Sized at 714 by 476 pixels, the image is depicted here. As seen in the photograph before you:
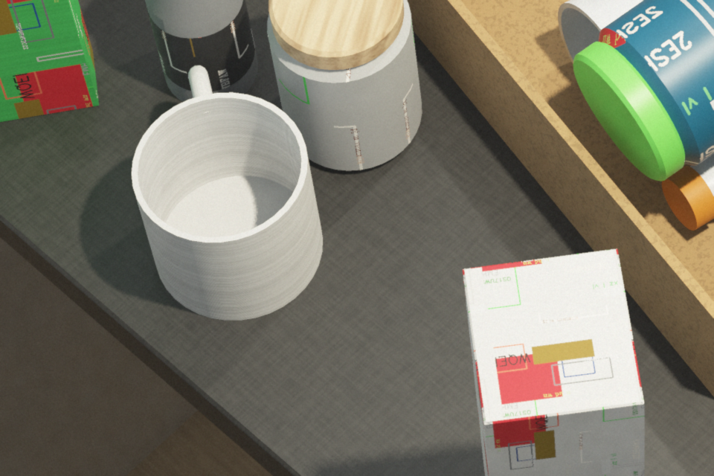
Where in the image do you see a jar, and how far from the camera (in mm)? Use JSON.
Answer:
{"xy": [654, 83], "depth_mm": 1351}

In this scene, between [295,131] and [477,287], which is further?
[295,131]

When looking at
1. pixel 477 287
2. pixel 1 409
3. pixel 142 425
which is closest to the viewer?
pixel 477 287

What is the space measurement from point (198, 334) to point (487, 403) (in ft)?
1.00

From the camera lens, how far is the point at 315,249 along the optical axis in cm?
144.3

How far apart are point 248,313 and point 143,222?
0.08 metres

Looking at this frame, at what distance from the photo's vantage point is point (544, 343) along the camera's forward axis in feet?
3.87

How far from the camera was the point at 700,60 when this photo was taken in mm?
1351

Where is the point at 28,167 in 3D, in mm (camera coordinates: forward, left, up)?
(1503, 173, 37)

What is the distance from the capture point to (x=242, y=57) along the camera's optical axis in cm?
149.1

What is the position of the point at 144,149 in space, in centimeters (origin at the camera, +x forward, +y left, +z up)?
(141.3, 10.5, 4.4)

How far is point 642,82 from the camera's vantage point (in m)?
1.35

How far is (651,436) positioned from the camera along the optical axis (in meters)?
1.39

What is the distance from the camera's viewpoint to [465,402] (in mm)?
1409

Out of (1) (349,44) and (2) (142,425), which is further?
(2) (142,425)

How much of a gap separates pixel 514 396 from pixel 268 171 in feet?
1.11

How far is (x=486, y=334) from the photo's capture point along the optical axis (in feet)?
3.88

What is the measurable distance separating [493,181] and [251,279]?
0.480 feet
